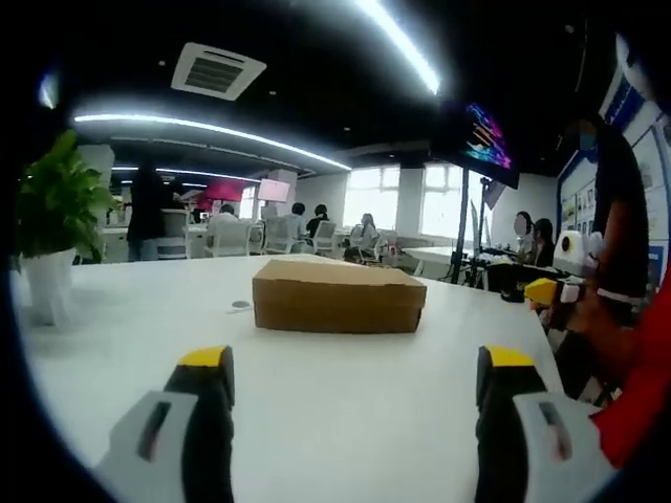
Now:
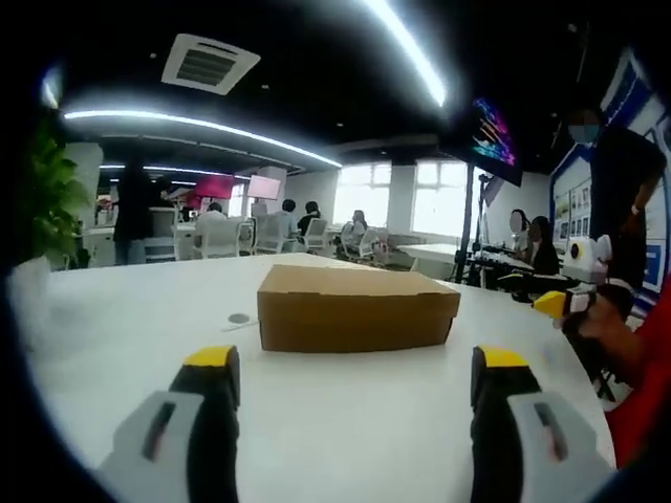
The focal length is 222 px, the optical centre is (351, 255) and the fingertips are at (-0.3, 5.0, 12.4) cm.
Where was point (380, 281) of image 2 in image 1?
[355, 273]
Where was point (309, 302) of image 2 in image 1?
[294, 288]
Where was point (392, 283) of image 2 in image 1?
[368, 275]
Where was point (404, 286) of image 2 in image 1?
[376, 279]
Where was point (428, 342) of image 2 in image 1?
[401, 329]
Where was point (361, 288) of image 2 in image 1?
[337, 278]
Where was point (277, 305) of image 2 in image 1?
[267, 290]
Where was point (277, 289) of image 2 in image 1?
[266, 277]
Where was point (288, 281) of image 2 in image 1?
[277, 270]
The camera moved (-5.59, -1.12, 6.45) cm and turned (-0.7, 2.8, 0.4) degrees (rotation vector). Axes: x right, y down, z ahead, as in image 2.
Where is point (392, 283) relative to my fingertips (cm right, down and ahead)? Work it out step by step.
Match in image 1: (368, 275)
Lens distortion: small
With the camera's turn undone = (368, 275) rotated by (0.7, -2.8, -0.4) degrees = (357, 272)
Shift in x = 357 - 392 = -35 px
Pixels from centre = 357 - 351 = 6 px
Depth = (focal length × move right - pixels from centre × move ahead) / shift = (222 × (-5.59) - 6 × 6.45) / (-35) = (-1240.98 - 38.7) / (-35) = -1279.68 / (-35) = 36.6 cm
Right of the camera ≈ 7.0 cm
Down from the camera ≈ 4.6 cm
Offset = (right, down, depth) - fingertips = (7.0, 4.6, 36.6) - (-0.3, 5.0, 12.4) = (7.3, -0.4, 24.2) cm
Between the fingers? no
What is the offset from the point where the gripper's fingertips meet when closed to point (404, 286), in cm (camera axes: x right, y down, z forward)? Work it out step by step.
Match in image 1: (376, 279)
Lens distortion: small
With the camera's turn undone = (376, 279) rotated by (0.7, -2.8, -0.4) degrees = (365, 276)
Shift in x = 365 - 404 = -39 px
Pixels from centre = 365 - 351 = 14 px
Depth = (focal length × move right - pixels from centre × move ahead) / shift = (222 × (-5.59) - 14 × 6.45) / (-39) = (-1240.98 - 90.3) / (-39) = -1331.28 / (-39) = 34.1 cm
Right of the camera ≈ 8.4 cm
Down from the camera ≈ 4.9 cm
Offset = (right, down, depth) - fingertips = (8.4, 4.9, 34.1) - (-0.3, 5.0, 12.4) = (8.7, -0.1, 21.7) cm
Between the fingers? no
